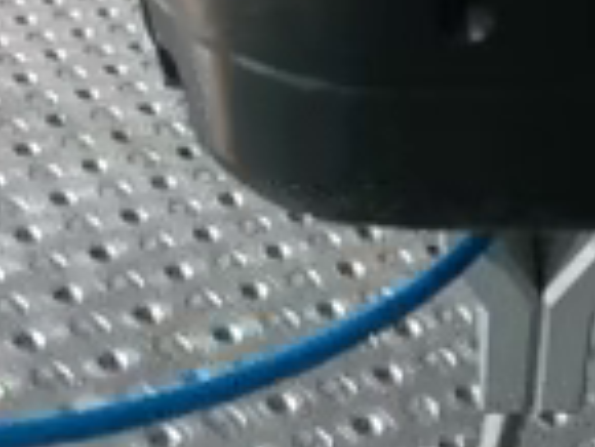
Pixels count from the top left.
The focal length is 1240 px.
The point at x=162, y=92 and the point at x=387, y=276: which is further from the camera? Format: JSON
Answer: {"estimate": "point at x=162, y=92"}
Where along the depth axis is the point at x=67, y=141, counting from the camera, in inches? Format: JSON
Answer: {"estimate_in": 14.7}
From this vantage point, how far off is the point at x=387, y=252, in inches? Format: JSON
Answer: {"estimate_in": 13.3}
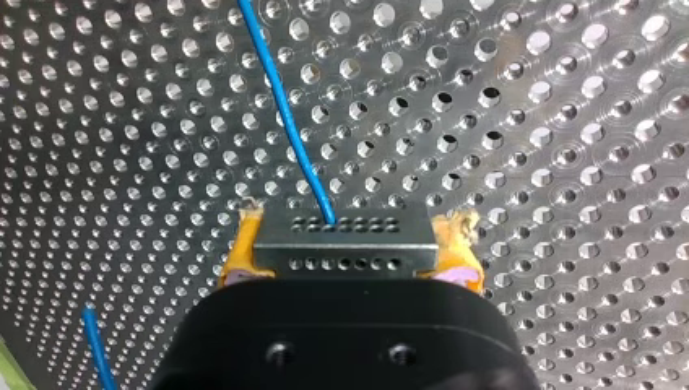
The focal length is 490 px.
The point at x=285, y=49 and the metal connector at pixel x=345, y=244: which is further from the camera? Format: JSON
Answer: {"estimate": "point at x=285, y=49"}
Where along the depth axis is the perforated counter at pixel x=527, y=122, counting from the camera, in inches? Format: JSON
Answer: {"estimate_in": 8.3}
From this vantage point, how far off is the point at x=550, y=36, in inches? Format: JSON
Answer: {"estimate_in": 7.5}
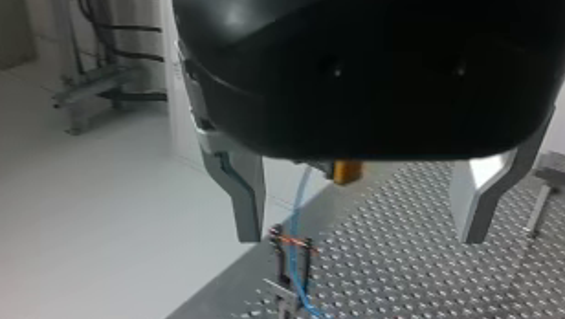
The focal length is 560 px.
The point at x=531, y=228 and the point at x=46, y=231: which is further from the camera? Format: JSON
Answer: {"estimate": "point at x=46, y=231"}
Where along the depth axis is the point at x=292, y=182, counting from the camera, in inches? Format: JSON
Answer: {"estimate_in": 69.5}
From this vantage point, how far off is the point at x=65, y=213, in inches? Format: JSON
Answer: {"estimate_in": 71.0}
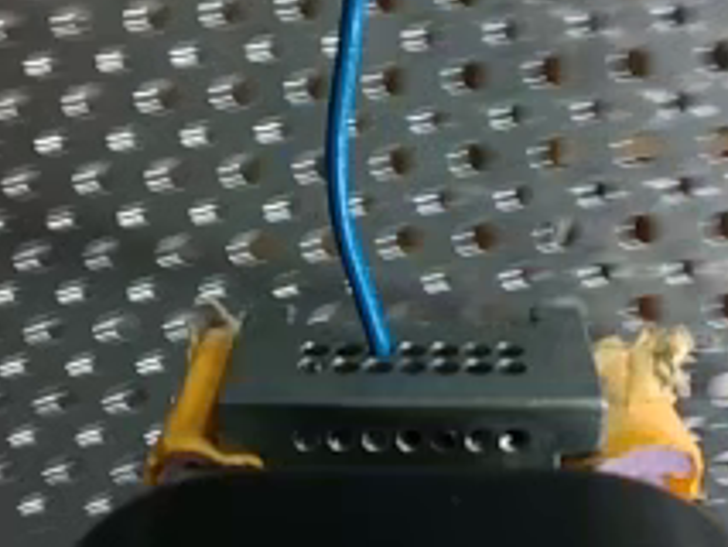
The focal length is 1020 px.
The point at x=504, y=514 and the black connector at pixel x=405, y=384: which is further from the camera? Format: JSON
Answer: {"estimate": "black connector at pixel x=405, y=384"}
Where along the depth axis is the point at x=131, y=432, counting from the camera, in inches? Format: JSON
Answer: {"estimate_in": 11.2}
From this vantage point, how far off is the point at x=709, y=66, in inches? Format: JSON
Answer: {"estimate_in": 9.5}
